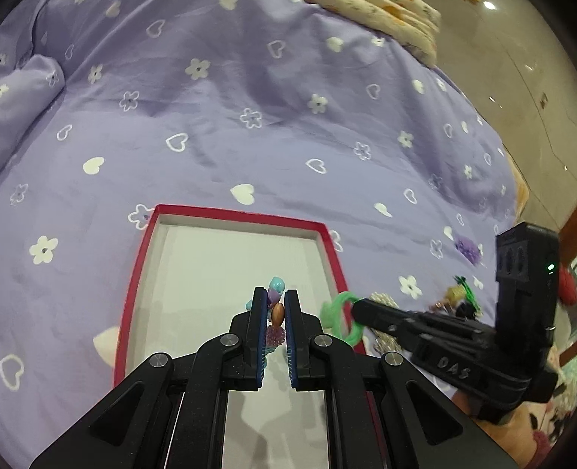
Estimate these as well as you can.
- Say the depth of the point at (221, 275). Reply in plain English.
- 231 millimeters or so.
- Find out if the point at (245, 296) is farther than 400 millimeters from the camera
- no
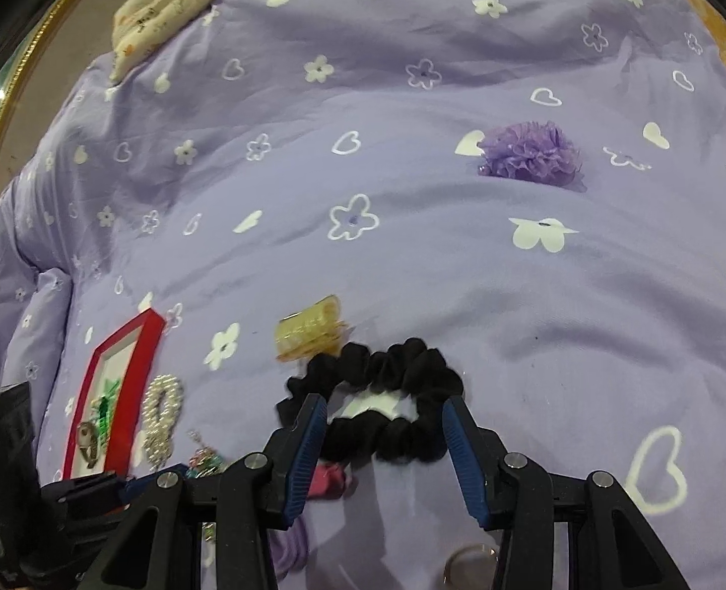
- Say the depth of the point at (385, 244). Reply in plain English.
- 213 millimeters or so.
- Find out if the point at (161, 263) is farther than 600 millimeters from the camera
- no
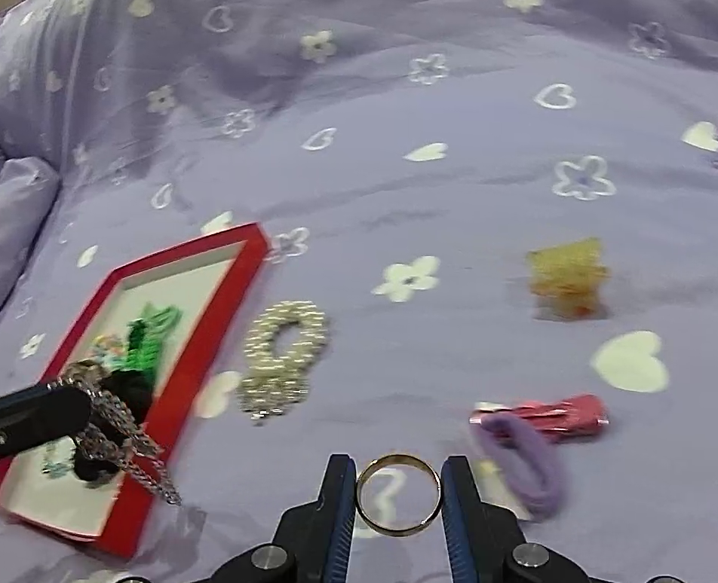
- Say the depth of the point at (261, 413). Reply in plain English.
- 256 millimeters or so.
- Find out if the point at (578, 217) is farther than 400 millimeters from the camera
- no
